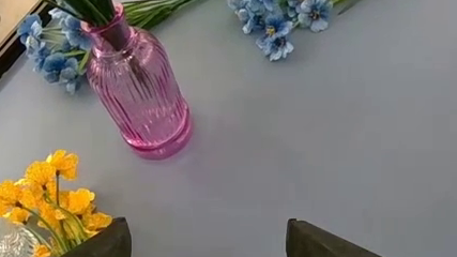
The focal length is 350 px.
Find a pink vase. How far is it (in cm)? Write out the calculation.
Position in the image: (131, 78)
Edges: (105, 104), (170, 64)
Size in the image = √((170 − 105)² + (104 − 64)²) = 76 px
Physical size ≈ 5.5 cm
Distance = focal length × physical size / size in the image = 350 × 5.5 / 76 = 25.3 cm
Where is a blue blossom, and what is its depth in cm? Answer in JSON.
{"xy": [317, 5], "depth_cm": 32.5}
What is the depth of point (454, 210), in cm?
23.2
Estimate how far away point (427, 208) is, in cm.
23.6
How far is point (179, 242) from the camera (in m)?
0.268
